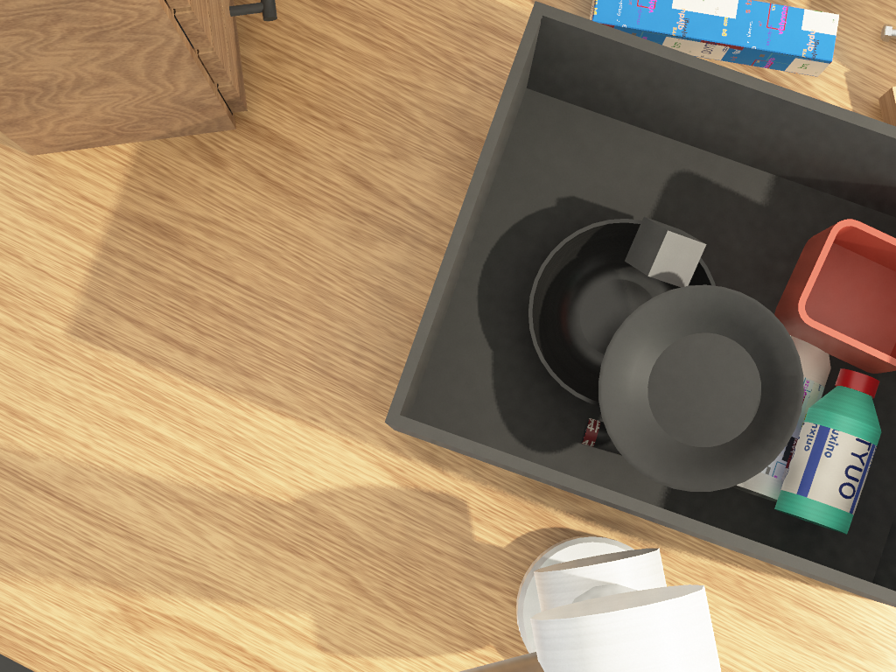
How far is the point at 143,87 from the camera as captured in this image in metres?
1.176

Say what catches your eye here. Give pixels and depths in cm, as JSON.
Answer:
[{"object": "block", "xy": [665, 253], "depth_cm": 125.8}, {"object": "plate", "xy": [701, 388], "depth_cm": 123.9}]

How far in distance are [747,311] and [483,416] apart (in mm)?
232

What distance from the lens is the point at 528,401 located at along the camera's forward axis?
1.331 metres

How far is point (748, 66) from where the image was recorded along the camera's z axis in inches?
53.39

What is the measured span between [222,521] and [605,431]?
1.010ft

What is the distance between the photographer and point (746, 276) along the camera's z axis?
134.0 cm

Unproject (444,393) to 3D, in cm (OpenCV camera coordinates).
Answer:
(-0.3, 4.5, 133.2)

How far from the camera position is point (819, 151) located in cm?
123.0

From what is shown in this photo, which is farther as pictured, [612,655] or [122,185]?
[122,185]

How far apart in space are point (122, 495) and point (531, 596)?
32.9 cm

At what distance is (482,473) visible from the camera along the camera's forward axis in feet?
4.362

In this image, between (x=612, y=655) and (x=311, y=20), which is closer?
(x=612, y=655)

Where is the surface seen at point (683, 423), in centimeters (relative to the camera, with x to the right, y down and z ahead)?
(17.3, 6.4, 124.0)

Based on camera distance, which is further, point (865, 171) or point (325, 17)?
point (325, 17)

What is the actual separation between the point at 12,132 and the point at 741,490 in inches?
24.44

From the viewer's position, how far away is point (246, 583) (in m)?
1.322

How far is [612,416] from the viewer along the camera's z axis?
1244 millimetres
